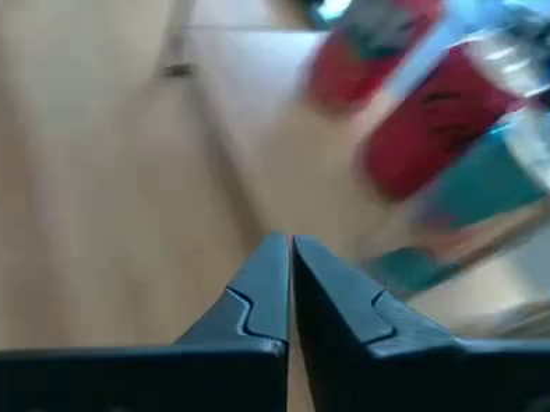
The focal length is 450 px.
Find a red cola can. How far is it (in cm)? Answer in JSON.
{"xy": [395, 10], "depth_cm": 30.1}
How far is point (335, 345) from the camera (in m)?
0.069
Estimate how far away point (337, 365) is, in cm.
6.8
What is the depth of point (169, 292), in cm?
28.8
